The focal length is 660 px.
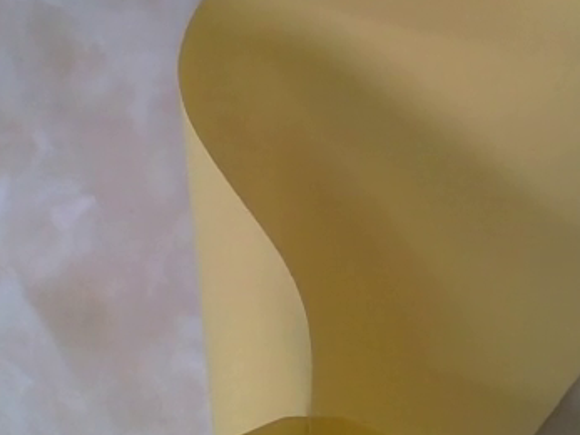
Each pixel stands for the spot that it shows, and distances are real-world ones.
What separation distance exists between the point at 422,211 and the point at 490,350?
0.027 meters

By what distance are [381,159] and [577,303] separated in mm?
42

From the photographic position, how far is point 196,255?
0.144 meters

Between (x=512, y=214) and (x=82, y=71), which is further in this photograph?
(x=82, y=71)

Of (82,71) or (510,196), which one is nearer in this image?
(510,196)

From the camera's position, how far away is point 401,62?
0.120 metres

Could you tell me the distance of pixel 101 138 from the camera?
15.7 centimetres

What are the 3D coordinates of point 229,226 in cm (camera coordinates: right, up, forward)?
(-1.3, -0.2, 14.1)

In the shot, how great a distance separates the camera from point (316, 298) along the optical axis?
13.3 cm

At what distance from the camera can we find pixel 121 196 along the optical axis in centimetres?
15.4

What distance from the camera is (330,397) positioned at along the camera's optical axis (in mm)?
132

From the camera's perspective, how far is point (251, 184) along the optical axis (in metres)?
0.138

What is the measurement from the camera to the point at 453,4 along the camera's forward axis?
0.115 metres

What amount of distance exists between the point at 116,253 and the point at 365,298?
0.204ft

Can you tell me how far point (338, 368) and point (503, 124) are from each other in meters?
0.057

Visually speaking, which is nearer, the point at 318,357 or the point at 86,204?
the point at 318,357

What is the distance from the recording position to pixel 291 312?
0.135 m

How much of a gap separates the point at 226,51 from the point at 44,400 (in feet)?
0.323

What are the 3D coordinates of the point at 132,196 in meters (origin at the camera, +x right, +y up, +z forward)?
(-0.036, 0.005, 0.152)

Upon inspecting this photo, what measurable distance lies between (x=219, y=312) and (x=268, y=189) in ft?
0.093

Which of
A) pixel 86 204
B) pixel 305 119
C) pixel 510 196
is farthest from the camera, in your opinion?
pixel 86 204

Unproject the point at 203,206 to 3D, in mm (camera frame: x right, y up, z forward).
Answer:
(-19, 2, 143)

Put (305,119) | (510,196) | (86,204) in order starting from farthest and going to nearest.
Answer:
(86,204)
(305,119)
(510,196)
